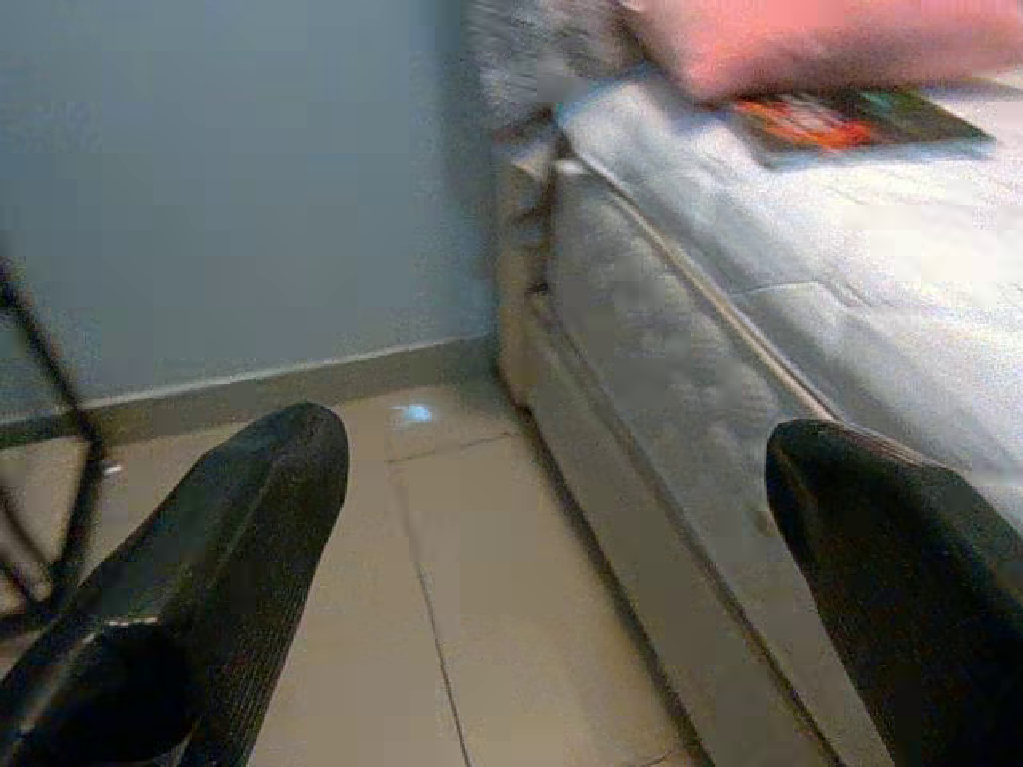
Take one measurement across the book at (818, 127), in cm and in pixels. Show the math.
Real span ≈ 18.6 cm
Edge pixels: (742, 132), (959, 119)
Span in the image = sqrt((959 - 742)^2 + (132 - 119)^2) = 217 px
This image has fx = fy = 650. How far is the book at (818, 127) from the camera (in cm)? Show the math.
Distance = focal length * real span / span in the image = 650 * 18.6 / 217 = 55.7 cm
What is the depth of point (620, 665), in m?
0.807
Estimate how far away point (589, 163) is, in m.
0.705
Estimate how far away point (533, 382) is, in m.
1.015
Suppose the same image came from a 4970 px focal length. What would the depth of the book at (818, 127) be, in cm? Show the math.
Distance = focal length * real span / span in the image = 4970 * 18.6 / 217 = 426.0 cm
